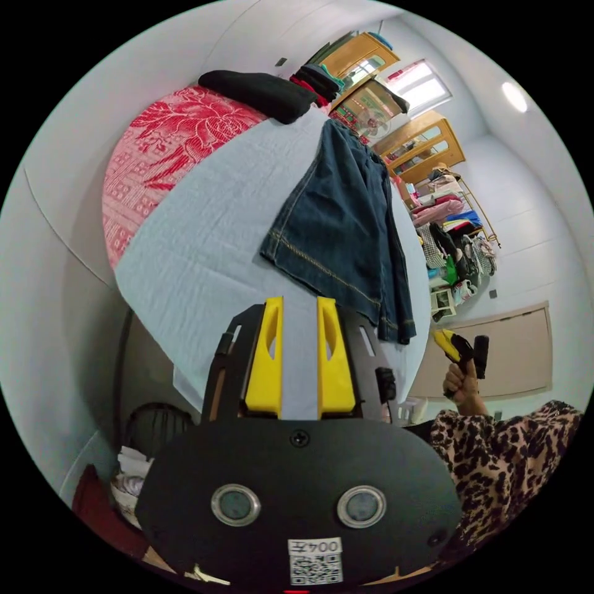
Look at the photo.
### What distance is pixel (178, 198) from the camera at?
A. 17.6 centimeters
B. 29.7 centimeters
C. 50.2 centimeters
A.

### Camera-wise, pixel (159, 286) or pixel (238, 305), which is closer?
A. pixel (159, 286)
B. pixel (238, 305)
A.

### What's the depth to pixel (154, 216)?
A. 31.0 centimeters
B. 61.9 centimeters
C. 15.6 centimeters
C.

